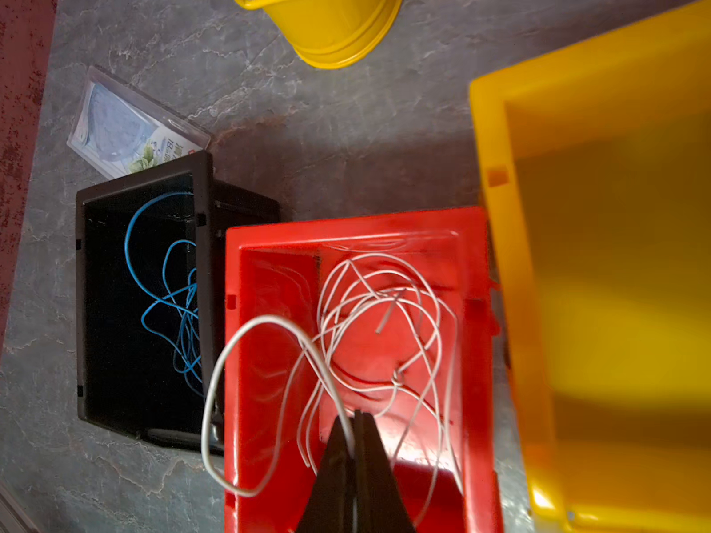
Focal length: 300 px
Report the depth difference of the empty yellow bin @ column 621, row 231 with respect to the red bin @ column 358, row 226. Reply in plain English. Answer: It's 29 mm deeper.
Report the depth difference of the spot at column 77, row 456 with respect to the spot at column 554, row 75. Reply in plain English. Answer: It's 224 mm deeper.
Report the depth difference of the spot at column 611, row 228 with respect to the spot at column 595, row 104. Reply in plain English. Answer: It's 39 mm deeper.
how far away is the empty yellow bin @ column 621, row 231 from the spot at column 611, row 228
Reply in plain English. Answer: 4 mm
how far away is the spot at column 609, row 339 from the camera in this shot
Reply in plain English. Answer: Roughly 155 mm.
